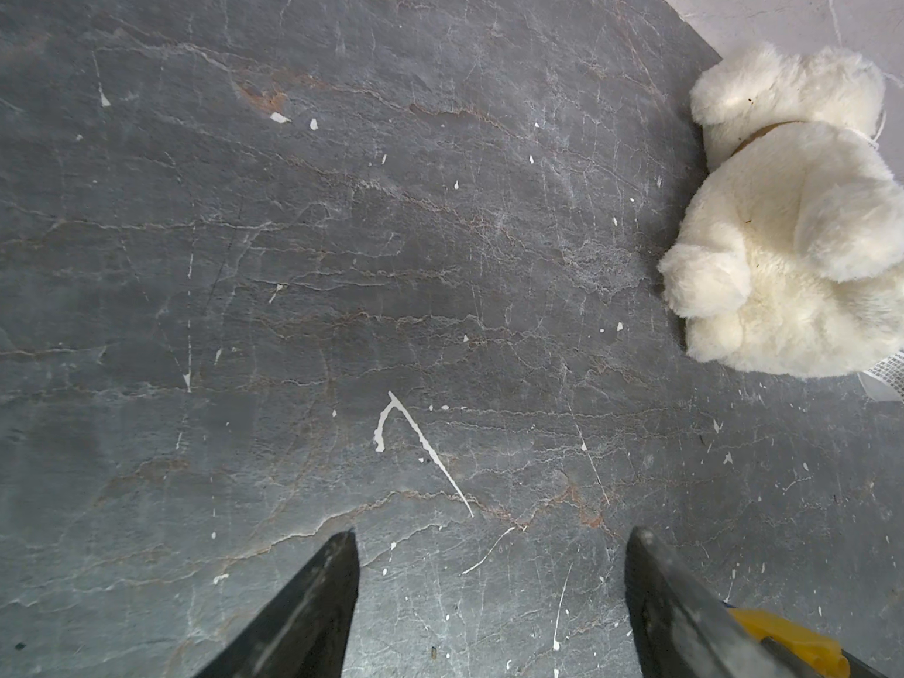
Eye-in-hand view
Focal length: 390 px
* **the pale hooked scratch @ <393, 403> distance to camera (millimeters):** 184
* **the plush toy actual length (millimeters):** 225
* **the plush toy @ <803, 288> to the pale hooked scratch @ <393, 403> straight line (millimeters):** 255
